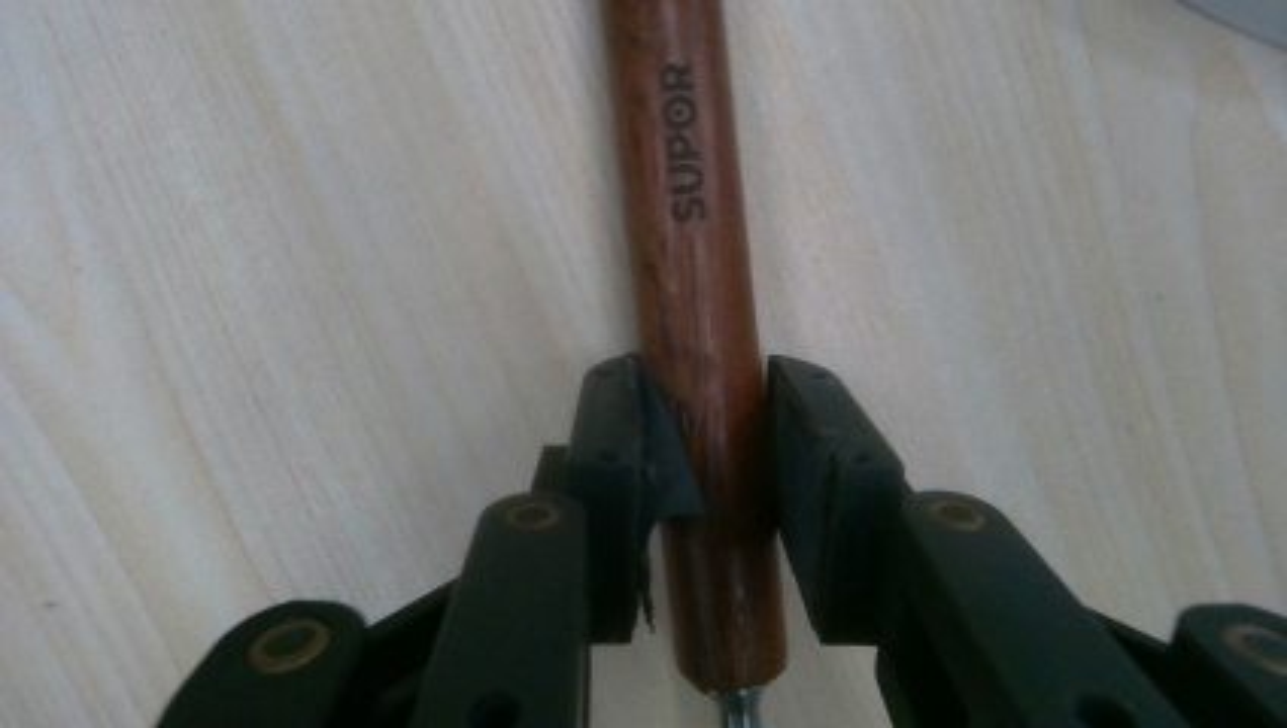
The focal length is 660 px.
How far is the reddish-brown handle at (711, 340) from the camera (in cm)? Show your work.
Actual size ~ 1.4 cm
Edge pixels: (643, 348), (755, 336)
Size in the image = sqrt((755 - 643)**2 + (348 - 336)**2) = 113 px
Distance from the camera = focal length * actual size / size in the image = 660 * 1.4 / 113 = 8.2 cm
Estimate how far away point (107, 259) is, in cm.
11.0
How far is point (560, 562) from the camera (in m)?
0.061
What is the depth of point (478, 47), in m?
0.107
